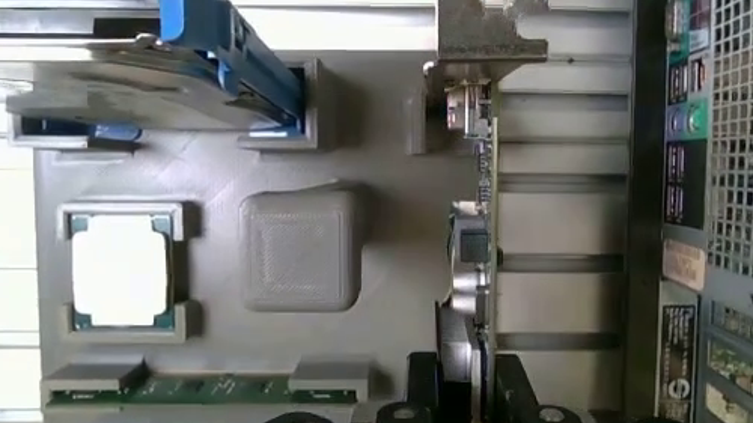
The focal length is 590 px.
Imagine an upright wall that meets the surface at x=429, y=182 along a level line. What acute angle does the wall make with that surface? Approx. 89 deg.
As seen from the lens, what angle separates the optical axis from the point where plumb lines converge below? Approx. 5 deg.
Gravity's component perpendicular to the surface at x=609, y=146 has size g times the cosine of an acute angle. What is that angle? Approx. 0 deg.
